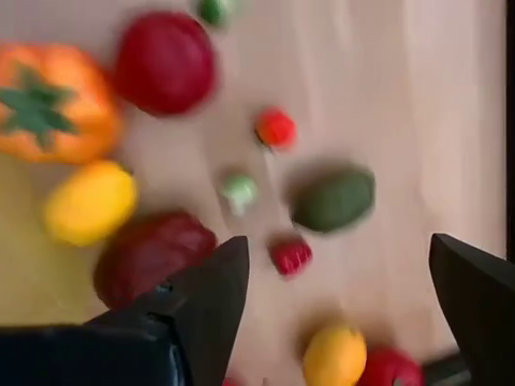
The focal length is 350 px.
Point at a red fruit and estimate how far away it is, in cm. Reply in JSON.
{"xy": [166, 57], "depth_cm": 21.0}
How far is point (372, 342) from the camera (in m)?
0.40
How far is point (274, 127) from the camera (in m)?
0.27
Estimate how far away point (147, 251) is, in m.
0.24
